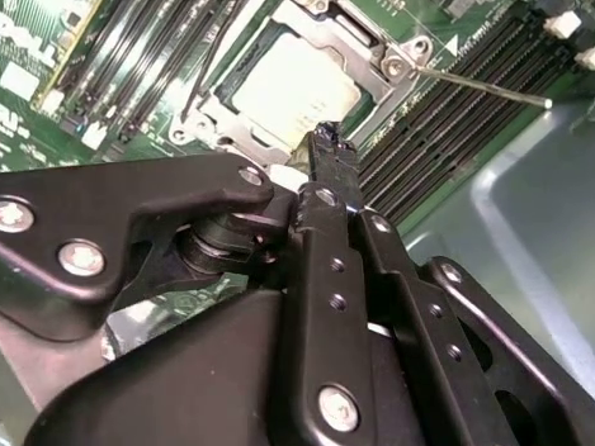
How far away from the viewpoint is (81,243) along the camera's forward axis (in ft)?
0.23

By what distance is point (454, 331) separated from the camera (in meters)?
0.09

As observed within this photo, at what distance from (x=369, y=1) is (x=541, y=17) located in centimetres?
6.3

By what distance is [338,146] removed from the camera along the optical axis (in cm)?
15.6

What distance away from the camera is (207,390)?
0.07 m

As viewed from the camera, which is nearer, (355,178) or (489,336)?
(489,336)

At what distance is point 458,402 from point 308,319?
0.03 meters

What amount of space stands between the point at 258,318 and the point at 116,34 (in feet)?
0.51

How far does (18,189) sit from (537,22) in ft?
0.60

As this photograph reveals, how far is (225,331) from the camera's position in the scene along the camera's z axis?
0.250 feet

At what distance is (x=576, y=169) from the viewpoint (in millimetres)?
197

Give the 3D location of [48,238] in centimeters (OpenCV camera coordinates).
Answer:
(-3.4, 0.2, 6.9)

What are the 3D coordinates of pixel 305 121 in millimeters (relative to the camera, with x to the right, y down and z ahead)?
(3, -43, 210)

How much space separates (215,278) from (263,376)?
4.3 centimetres

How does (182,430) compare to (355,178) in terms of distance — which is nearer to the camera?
(182,430)

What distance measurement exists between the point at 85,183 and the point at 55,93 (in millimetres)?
129

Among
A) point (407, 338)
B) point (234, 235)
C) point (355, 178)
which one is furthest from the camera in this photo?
point (355, 178)

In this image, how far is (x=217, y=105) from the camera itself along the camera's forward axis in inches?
8.13

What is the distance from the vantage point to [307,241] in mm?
99

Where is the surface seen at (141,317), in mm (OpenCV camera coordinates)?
(-94, 57, 305)

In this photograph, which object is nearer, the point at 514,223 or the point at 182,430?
the point at 182,430

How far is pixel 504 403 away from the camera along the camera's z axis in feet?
0.35

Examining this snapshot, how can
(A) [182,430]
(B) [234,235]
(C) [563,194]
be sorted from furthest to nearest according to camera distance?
(C) [563,194] > (B) [234,235] > (A) [182,430]
